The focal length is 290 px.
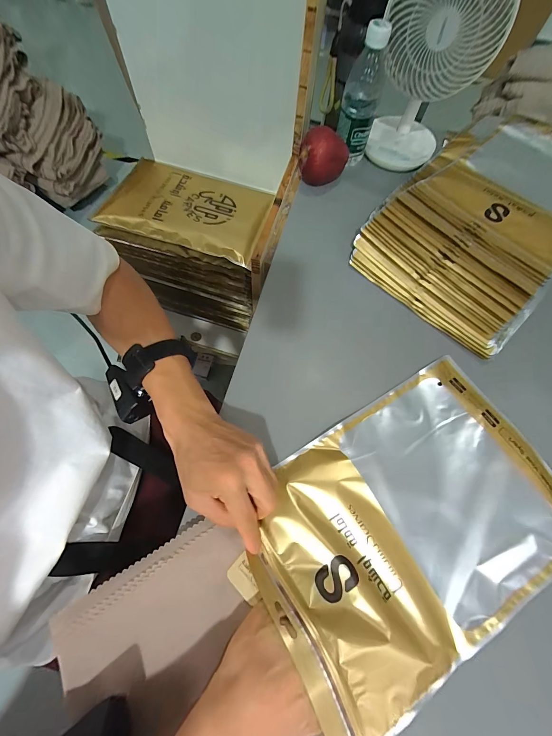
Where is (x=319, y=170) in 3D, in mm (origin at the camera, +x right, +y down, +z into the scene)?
(75, -336, 494)

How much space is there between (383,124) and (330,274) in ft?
1.108

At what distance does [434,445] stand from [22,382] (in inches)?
16.91

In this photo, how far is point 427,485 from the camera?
336mm

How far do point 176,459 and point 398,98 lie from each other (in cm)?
66.7

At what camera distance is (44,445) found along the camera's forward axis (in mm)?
293

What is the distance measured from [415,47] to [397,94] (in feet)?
0.201

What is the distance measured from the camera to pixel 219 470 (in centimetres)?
26.0

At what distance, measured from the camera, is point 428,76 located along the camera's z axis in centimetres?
45.3

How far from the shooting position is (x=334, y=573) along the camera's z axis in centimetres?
28.3

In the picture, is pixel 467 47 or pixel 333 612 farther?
pixel 467 47

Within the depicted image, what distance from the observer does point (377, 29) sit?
405 millimetres

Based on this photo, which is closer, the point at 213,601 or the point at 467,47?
the point at 213,601

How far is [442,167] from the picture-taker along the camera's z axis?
524 mm

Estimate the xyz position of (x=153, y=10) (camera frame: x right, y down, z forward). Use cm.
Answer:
(-16.6, -48.6, 39.6)

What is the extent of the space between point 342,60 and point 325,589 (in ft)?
2.412

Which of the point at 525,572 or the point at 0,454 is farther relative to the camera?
the point at 525,572

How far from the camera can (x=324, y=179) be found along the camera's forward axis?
20.19 inches

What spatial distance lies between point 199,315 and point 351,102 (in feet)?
1.799

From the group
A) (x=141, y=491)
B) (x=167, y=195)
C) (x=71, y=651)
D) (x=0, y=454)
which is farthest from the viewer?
(x=167, y=195)

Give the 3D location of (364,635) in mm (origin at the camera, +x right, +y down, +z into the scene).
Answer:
(79, 238, 259)

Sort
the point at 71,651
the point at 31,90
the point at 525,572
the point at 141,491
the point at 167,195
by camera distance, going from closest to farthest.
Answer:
1. the point at 71,651
2. the point at 525,572
3. the point at 141,491
4. the point at 167,195
5. the point at 31,90

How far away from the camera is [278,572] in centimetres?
28.6
